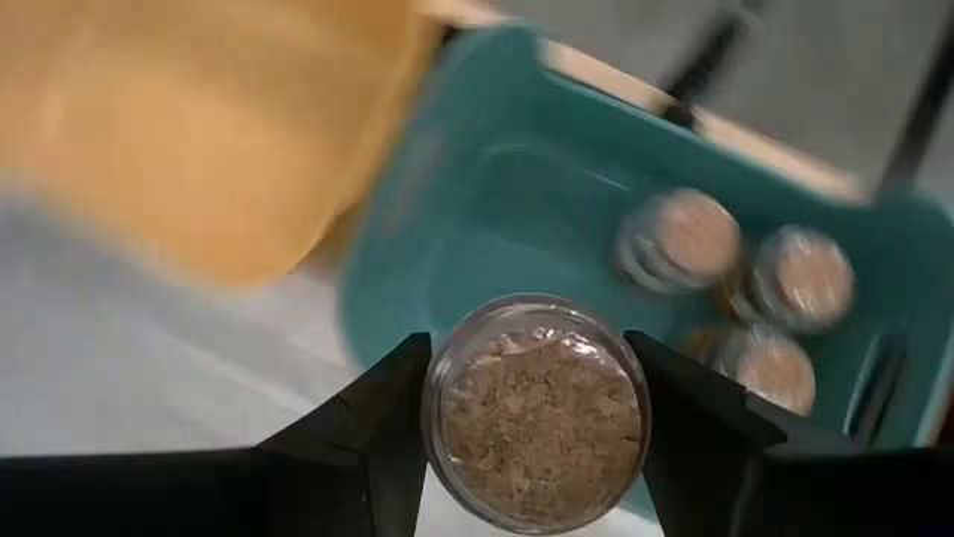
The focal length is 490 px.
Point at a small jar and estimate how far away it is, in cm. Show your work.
Position in the image: (677, 237)
Endpoints: (624, 271), (731, 217)
Apparent size = sqrt((731 - 624)^2 + (271 - 217)^2) = 120 px
Physical size ≈ 5.0 cm
Depth = focal length * physical size / apparent size = 490 * 5.0 / 120 = 20.4 cm
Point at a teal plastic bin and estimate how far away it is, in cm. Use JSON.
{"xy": [528, 158], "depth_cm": 25.6}
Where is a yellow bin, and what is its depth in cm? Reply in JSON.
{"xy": [203, 112], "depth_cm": 25.4}
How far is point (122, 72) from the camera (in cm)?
25.4
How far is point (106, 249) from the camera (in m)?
0.250
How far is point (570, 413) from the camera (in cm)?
7.9
